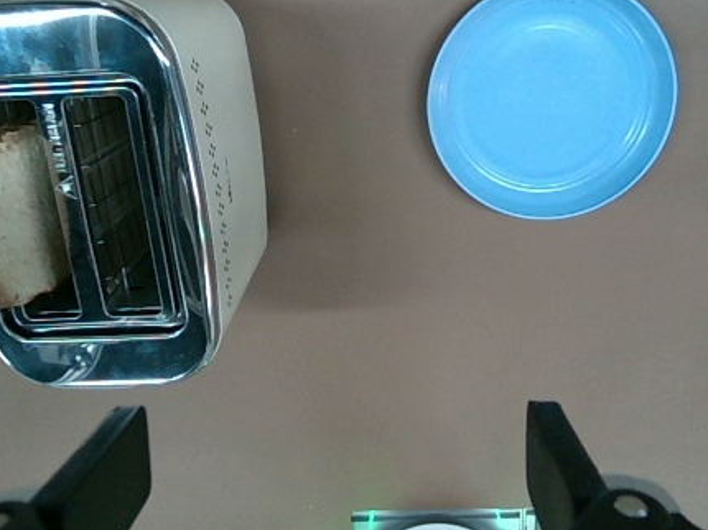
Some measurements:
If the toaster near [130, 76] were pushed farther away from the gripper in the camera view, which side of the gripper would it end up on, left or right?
left
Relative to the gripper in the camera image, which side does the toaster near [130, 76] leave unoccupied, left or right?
right
